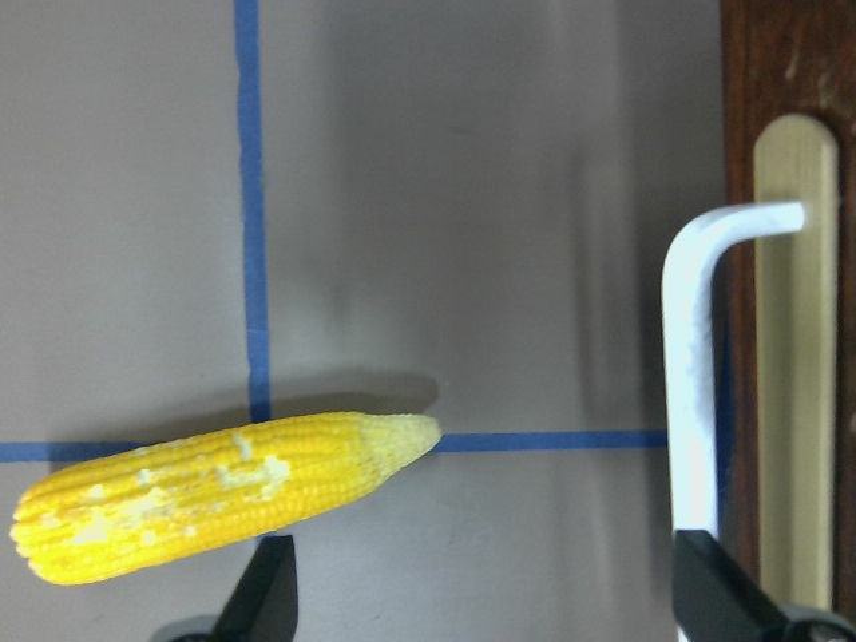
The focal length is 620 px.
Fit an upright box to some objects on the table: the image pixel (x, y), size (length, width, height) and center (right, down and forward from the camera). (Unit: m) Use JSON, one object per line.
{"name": "yellow corn cob", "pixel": [109, 516], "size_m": [0.178, 0.046, 0.047], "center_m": [-0.086, 0.068, 0.284]}

